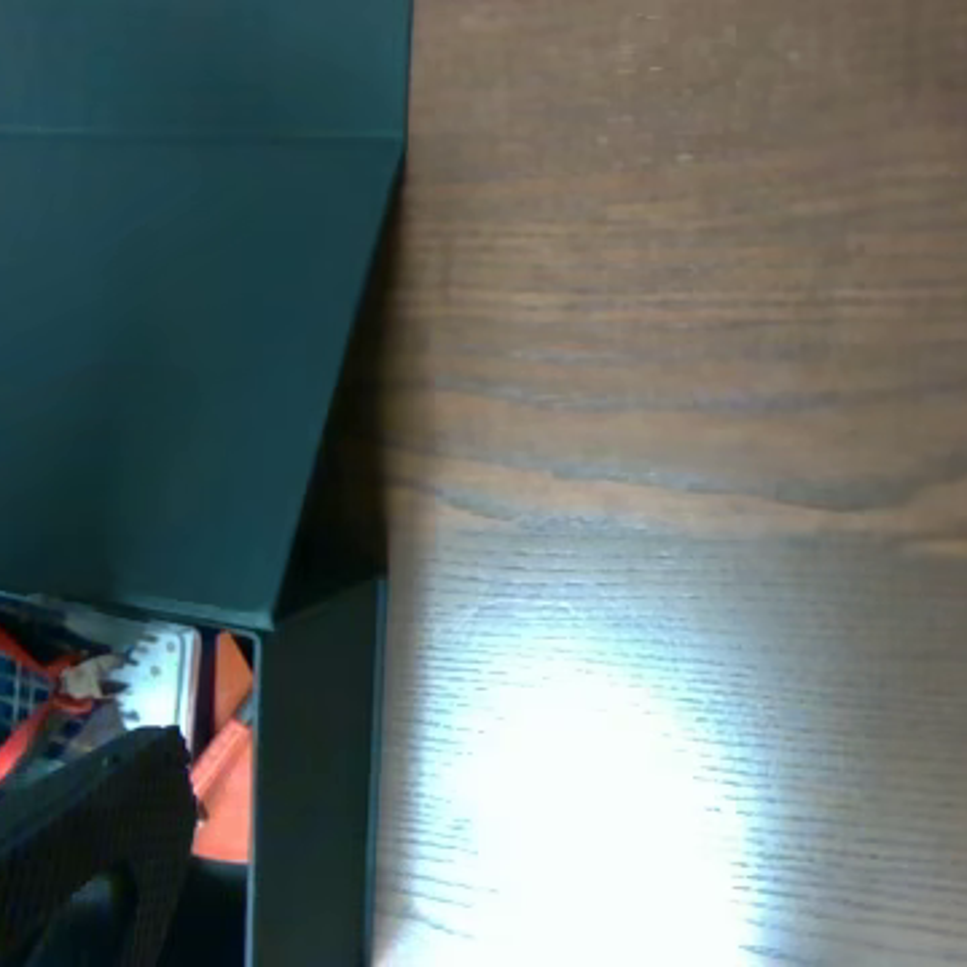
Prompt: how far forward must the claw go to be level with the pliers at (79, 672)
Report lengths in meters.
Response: 0.207 meters.

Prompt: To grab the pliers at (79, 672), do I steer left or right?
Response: Left.

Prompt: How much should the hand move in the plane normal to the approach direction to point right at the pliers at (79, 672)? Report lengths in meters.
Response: 0.207 meters left / 0.141 meters down.

